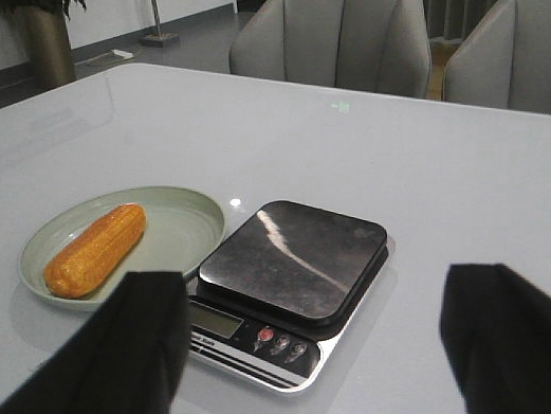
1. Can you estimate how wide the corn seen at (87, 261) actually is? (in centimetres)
4.4 cm
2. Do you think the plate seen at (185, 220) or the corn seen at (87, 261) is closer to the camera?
the corn
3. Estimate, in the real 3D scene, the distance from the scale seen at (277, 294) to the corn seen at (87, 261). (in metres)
0.181 m
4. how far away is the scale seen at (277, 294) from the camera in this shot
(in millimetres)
418 mm
